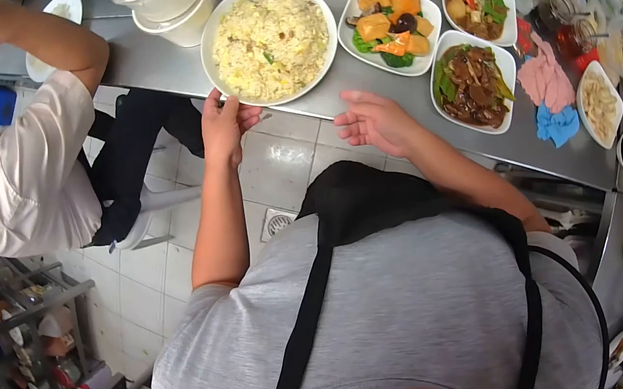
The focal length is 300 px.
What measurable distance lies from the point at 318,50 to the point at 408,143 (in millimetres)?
183

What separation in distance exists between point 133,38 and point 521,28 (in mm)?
756

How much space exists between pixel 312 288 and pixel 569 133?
55.4 cm

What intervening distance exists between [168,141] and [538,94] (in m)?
1.425

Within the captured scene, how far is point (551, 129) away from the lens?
419mm

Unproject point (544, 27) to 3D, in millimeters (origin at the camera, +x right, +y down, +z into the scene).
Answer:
(466, -302, 391)

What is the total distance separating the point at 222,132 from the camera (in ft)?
1.223

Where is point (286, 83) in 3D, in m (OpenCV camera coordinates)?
(-0.035, -0.157, 0.405)

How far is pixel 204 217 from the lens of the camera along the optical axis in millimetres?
382

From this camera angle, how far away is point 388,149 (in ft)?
1.328

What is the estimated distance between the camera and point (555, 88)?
395 millimetres

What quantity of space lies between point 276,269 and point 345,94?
281mm

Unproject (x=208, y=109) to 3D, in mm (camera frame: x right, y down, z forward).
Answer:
(-143, -117, 392)

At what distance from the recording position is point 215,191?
378 millimetres

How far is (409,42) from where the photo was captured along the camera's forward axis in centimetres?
37.2

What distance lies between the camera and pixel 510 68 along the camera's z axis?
0.383 m

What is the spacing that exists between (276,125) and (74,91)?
0.933 meters

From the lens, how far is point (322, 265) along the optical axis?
22.8 centimetres
